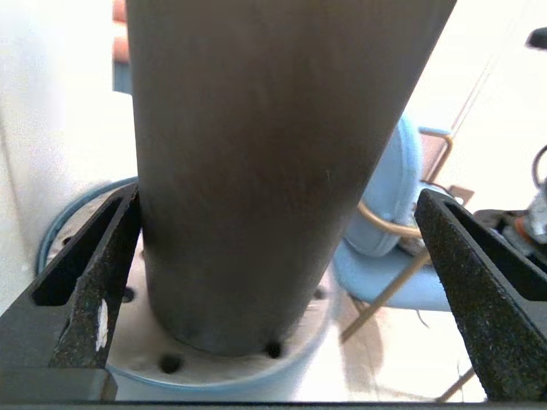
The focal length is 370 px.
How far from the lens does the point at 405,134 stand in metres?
0.587

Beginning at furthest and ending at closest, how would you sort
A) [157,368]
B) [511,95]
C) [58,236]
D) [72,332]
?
[511,95] > [58,236] > [157,368] > [72,332]

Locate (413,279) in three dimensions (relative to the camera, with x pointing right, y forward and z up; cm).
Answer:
(29.6, 80.4, -16.0)

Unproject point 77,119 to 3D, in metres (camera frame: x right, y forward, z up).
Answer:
(-0.077, 0.140, 0.034)

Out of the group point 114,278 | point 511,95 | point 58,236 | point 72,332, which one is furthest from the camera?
point 511,95

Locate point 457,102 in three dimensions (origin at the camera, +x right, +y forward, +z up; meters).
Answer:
(0.554, 1.159, 0.309)

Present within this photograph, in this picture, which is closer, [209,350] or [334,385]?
[209,350]

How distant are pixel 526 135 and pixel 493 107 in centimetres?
17.0

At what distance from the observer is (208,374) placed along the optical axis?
0.118m

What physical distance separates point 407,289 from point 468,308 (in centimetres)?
75.4

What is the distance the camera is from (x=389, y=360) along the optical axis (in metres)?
1.146

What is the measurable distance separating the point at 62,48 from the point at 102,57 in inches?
1.33

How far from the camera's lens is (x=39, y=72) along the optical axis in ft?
0.350

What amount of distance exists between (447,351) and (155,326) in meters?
1.335

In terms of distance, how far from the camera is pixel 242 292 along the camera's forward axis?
0.107 metres

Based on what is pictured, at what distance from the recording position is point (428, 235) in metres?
0.120

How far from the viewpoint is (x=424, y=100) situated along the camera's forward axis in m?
1.153

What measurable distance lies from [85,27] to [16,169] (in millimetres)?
60

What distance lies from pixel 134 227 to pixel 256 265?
4.2 cm

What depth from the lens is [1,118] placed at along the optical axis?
0.093 meters

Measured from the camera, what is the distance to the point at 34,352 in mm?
64

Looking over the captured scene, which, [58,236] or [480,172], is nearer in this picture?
[58,236]

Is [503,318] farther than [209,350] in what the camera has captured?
No
